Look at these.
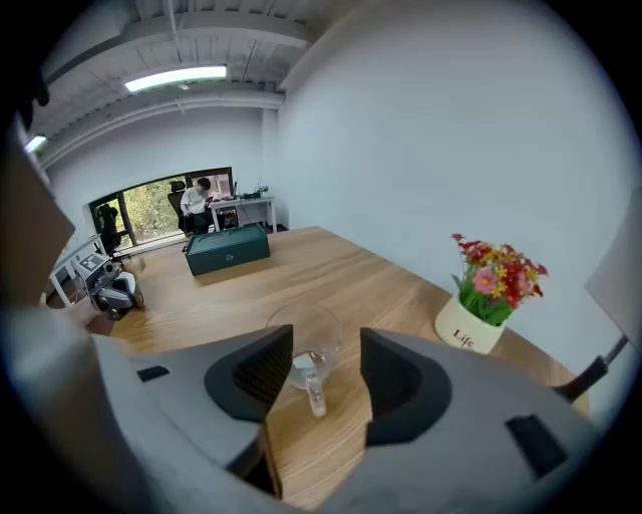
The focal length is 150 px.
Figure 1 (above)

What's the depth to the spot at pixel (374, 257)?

0.509 m.

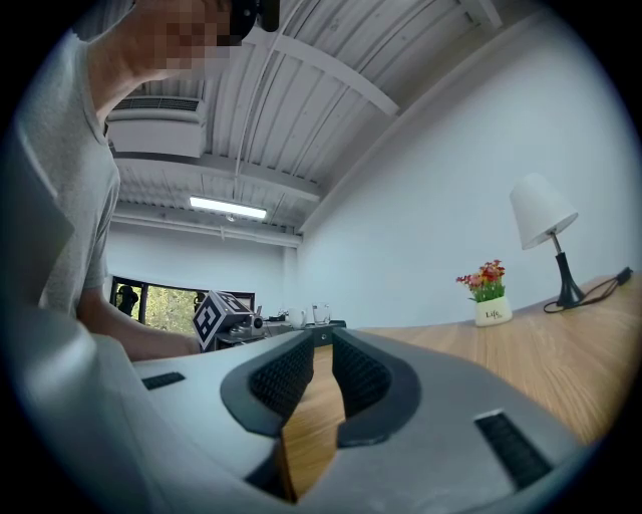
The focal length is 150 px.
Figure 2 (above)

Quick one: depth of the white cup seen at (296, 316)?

0.550 m.

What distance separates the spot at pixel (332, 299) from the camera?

2.082 m.

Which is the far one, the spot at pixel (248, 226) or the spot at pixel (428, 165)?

The spot at pixel (248, 226).

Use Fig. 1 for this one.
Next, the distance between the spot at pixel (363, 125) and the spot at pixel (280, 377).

1.362 m.

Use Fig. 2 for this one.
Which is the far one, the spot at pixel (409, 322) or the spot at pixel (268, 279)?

The spot at pixel (268, 279).

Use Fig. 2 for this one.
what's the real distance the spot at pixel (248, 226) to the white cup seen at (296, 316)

3.055 m.

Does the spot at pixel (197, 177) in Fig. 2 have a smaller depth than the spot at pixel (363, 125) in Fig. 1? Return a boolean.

False

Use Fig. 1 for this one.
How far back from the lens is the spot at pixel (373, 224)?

1.086 m.

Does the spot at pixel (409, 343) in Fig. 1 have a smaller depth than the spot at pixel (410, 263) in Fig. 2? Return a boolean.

True

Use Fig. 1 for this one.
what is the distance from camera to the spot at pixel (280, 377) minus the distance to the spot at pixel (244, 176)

-2.683 m.

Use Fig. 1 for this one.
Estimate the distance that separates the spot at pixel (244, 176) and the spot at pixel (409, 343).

3.611 m.

